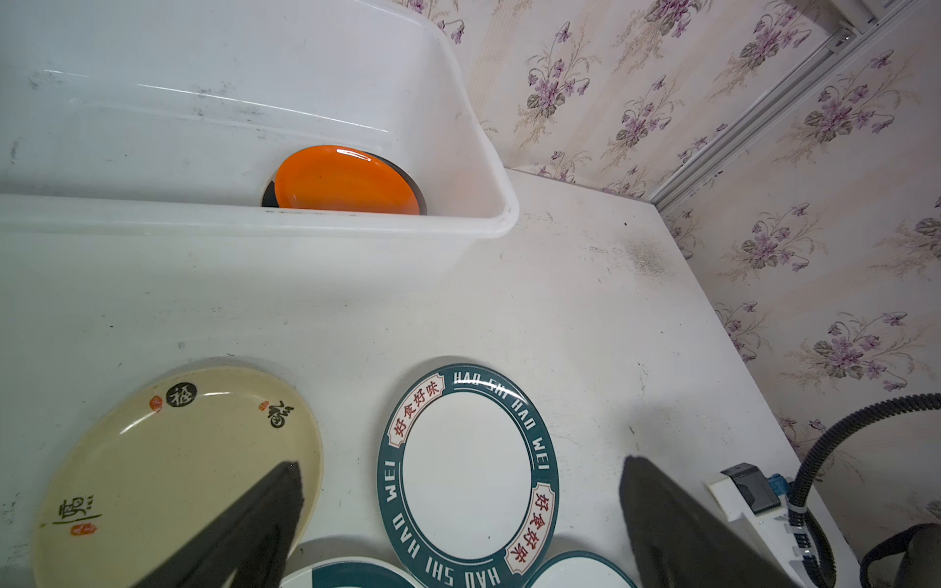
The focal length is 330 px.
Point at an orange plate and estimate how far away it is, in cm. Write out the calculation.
Location: (331, 176)
Opposite edges: (276, 174), (406, 181)
Apparent size = √((406 − 276)² + (181 − 174)²) = 130 px
True size ≈ 13.8 cm
Distance = focal length × true size ÷ apparent size = 330 × 13.8 ÷ 130 = 35.0 cm
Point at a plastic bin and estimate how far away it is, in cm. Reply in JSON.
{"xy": [161, 103], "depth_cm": 36.0}
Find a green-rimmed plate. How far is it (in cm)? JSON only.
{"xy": [468, 472], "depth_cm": 31.2}
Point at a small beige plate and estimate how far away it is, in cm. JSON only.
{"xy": [178, 452], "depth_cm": 23.3}
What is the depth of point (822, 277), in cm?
58.3
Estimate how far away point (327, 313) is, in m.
0.33
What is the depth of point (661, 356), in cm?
51.7
